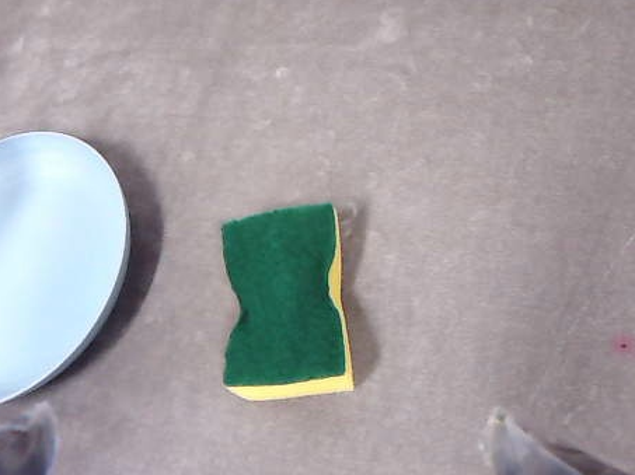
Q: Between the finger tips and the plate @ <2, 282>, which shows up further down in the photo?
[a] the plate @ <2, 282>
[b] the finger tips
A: b
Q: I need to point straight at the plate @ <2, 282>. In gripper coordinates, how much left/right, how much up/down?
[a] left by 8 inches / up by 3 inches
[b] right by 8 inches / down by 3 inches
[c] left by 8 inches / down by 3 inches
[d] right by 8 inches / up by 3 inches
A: c
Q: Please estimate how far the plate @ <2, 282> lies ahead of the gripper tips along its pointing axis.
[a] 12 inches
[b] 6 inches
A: a
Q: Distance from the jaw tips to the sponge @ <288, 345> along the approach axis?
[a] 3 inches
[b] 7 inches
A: b
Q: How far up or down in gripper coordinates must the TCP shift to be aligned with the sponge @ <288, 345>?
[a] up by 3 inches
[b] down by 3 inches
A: b
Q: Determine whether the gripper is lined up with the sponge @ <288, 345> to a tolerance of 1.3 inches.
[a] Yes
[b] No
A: b
